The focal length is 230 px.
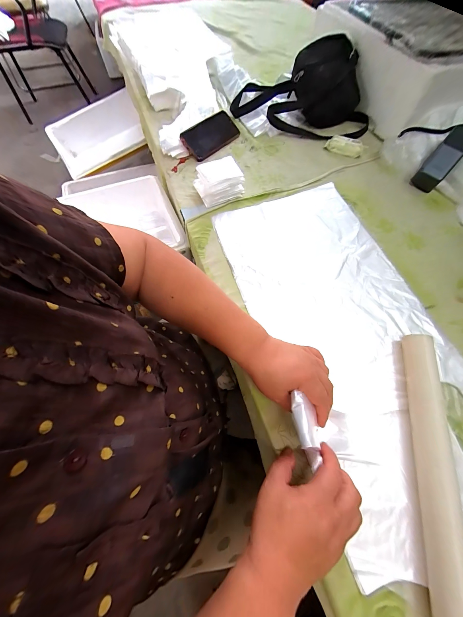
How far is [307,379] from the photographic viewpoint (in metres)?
0.290

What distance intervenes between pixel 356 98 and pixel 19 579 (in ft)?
3.162

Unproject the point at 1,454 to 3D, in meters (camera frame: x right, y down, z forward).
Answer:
(-0.116, 0.074, 0.114)

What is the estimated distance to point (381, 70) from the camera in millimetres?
509

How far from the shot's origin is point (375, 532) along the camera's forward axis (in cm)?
27.8

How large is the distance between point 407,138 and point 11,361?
2.720ft

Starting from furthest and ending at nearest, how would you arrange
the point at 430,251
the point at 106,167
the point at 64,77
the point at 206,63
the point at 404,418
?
the point at 64,77, the point at 106,167, the point at 206,63, the point at 430,251, the point at 404,418

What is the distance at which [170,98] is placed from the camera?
64.1cm

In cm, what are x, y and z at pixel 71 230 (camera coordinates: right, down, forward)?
(-14.9, -7.3, 21.0)

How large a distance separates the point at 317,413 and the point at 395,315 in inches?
9.46

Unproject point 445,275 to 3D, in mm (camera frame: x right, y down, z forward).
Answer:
(414, -63, 436)

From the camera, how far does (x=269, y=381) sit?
0.293m

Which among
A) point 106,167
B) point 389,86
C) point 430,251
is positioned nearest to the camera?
point 430,251

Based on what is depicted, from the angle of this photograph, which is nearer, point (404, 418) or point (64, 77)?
point (404, 418)

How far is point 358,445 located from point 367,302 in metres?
0.237

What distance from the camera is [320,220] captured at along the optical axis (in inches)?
19.15

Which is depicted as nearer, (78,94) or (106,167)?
(106,167)

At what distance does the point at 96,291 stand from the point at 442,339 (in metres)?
0.521

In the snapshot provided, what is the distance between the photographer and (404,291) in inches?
16.63

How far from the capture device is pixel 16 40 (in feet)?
4.337

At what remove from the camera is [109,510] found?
0.475ft

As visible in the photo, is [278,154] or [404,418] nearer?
[404,418]

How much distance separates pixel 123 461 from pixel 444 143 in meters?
0.790
